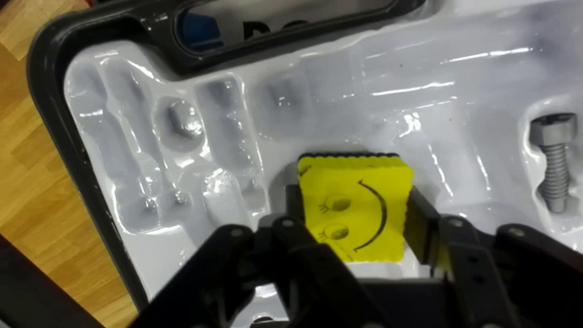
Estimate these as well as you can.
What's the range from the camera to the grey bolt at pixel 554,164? Its depth is about 6.4in.
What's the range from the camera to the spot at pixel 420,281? Its depth is about 3.8in.
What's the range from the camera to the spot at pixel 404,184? Its depth is about 5.9in.
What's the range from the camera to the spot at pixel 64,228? Its depth is about 15.5in.
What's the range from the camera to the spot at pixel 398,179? Its depth is about 5.8in.
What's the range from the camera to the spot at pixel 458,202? Its depth is about 8.1in.
